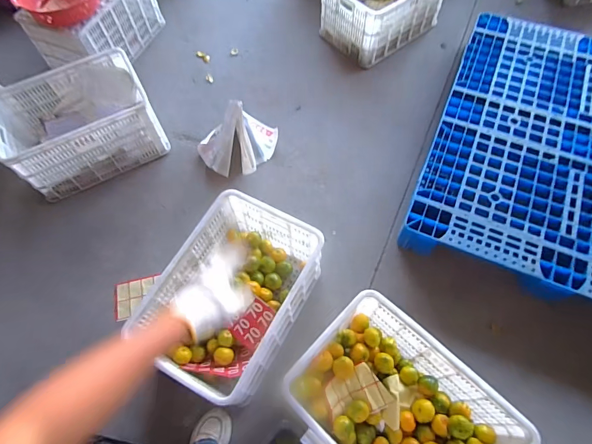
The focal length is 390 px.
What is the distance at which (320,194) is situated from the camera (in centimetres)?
152.8

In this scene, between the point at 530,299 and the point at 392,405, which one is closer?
the point at 392,405

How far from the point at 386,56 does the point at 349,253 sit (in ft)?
3.509

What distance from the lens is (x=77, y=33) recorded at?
1613 millimetres

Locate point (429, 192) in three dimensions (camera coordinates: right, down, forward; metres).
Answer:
(0.467, -0.104, 1.355)

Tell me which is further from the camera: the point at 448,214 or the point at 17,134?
the point at 17,134

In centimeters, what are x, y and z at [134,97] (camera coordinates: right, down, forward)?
(-71.2, -55.0, 170.1)

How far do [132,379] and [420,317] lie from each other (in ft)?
3.762

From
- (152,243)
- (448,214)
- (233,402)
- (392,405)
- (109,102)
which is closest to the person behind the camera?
(233,402)

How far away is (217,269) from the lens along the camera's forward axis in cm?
57.3

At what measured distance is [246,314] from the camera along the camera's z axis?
3.964ft

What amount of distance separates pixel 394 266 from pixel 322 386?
20.84 inches

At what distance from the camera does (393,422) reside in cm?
108.4

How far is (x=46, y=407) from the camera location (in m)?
0.336

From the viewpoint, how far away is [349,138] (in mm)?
1662

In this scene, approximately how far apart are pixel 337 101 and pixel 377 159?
1.250ft

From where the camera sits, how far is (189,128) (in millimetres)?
1666

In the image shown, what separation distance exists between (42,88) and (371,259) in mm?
1439

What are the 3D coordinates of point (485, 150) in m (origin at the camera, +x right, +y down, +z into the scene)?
(0.704, -0.264, 1.436)

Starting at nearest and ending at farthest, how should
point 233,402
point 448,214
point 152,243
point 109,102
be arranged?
point 233,402 → point 448,214 → point 152,243 → point 109,102

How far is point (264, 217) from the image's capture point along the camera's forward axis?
4.012ft

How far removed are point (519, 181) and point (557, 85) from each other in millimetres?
583
